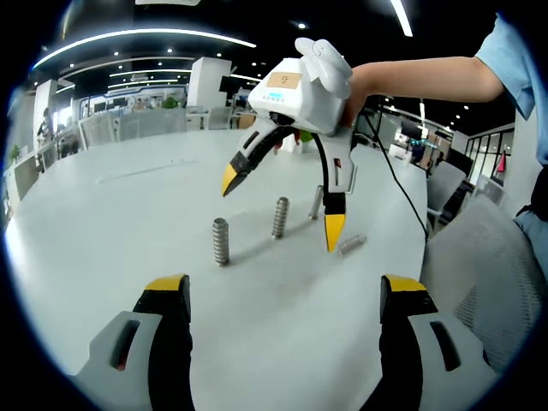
What distance is the surface at <258, 277> from the camera at? I need it in centimetres.
=> 17.8
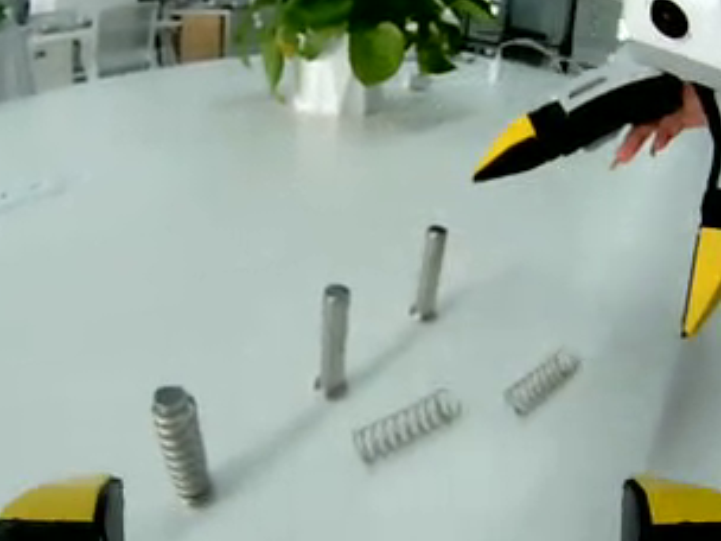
What distance is the surface at <371, 404> from the camera at? I need it in centimetres.
=> 23.4
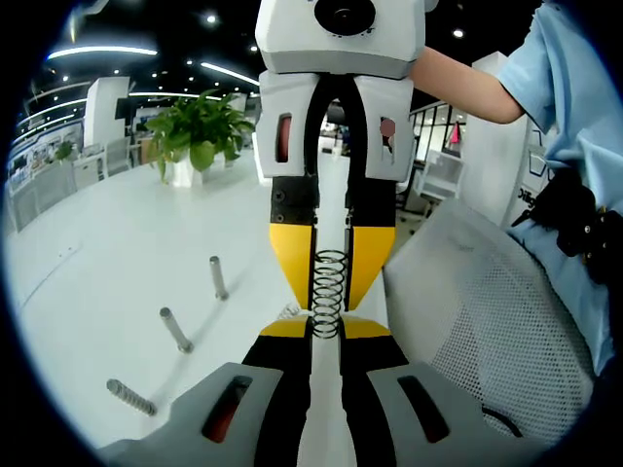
What distance is the surface at <204, 252> from the camera at? I need it in centimetres.
=> 28.9
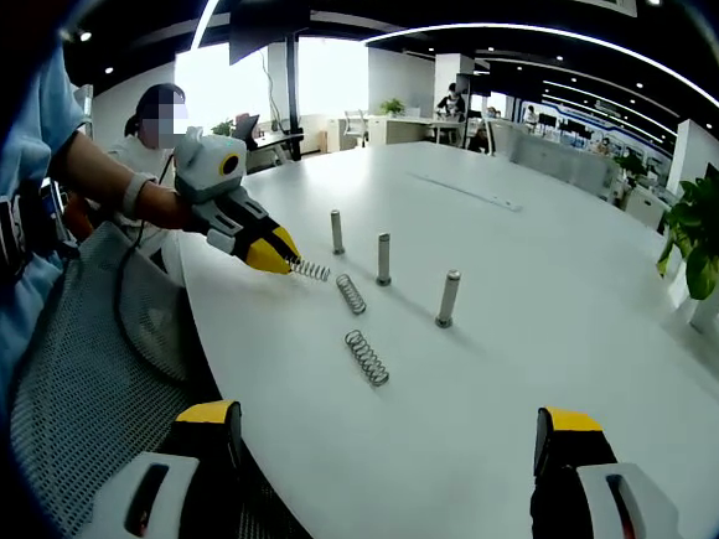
What distance is the surface at <604, 302> from the camera at? I need it in centimetres.
=> 23.7
